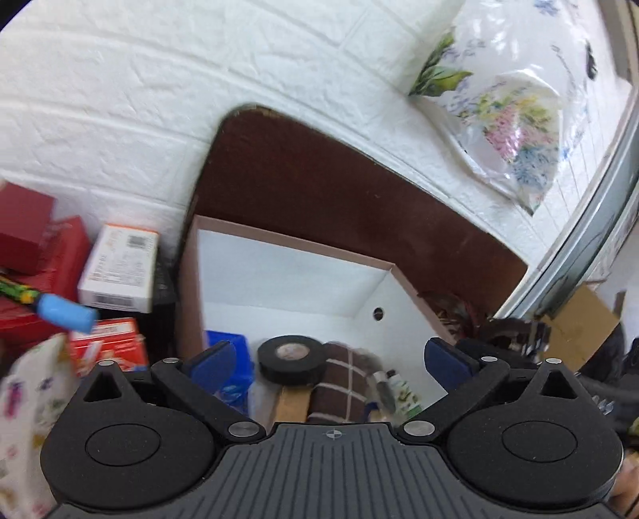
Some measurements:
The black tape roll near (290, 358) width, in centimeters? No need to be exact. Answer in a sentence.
In reality, the black tape roll near (290, 358) is 7 centimeters wide.
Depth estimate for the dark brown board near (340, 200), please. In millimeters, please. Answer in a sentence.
The range from the camera to the dark brown board near (340, 200) is 357 millimeters.
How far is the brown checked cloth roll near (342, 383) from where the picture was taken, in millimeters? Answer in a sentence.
From the lens, the brown checked cloth roll near (342, 383) is about 314 millimeters away.
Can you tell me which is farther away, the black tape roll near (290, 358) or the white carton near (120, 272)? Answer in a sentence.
Given the black tape roll near (290, 358) and the white carton near (120, 272), the farther one from the lens is the black tape roll.
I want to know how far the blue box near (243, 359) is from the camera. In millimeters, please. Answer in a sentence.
From the lens, the blue box near (243, 359) is about 255 millimeters away.
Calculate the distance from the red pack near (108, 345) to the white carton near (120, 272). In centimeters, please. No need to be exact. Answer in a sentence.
The estimated distance from the white carton near (120, 272) to the red pack near (108, 345) is 8 centimeters.
